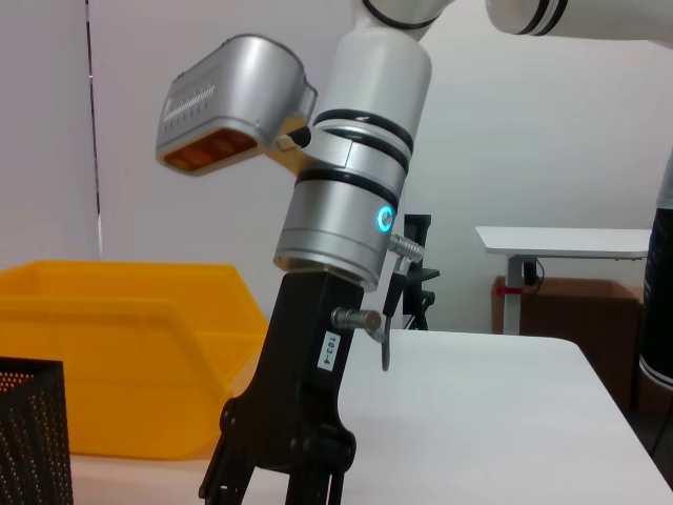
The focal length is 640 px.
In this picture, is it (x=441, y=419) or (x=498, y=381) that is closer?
(x=441, y=419)

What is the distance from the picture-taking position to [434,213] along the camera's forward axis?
2598 millimetres

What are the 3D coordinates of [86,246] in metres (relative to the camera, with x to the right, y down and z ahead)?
(-0.314, -0.011, 0.834)

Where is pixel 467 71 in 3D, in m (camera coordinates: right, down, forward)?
(0.534, -0.715, 2.495)

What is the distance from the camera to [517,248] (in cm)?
190.8

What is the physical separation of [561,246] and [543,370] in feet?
4.556

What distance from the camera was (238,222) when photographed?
2.760 ft

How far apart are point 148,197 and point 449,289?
1951 mm

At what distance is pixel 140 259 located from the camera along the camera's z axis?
2.838 ft

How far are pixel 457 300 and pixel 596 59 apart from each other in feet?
3.487

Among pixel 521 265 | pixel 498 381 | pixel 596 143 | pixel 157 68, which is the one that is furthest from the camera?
pixel 596 143

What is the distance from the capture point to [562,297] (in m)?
2.275

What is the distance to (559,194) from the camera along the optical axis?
2530 millimetres

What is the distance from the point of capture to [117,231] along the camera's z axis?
2.830 feet

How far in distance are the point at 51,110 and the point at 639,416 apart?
2.172 m

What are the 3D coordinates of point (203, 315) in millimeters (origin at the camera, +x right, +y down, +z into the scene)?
(-110, 52, 561)

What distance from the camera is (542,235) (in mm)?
2167

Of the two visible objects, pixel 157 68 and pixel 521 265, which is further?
pixel 521 265

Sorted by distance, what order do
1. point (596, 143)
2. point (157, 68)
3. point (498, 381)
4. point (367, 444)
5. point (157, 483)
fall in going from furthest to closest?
point (596, 143)
point (157, 68)
point (498, 381)
point (367, 444)
point (157, 483)

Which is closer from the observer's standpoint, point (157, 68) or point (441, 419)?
point (441, 419)

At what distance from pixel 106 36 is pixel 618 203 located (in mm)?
2199

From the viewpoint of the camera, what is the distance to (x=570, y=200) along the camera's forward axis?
2529 mm

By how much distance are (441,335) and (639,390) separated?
1841 mm
